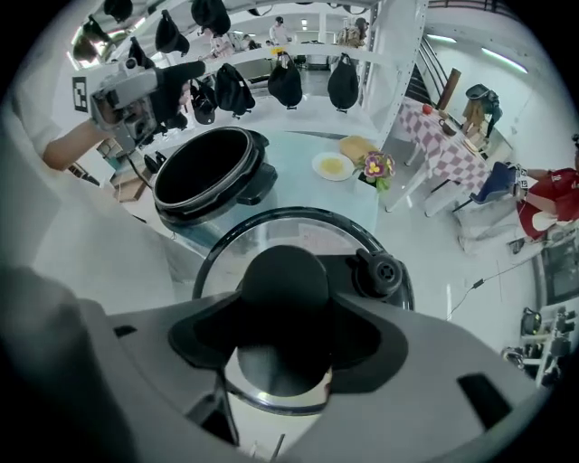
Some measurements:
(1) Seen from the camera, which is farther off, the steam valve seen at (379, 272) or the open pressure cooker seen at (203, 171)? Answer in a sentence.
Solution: The open pressure cooker sits farther back.
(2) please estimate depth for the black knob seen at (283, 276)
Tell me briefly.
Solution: Maybe 9.6 centimetres.
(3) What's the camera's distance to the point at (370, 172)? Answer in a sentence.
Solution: It's about 30.2 centimetres away.
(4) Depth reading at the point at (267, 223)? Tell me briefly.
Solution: 15.9 centimetres from the camera.
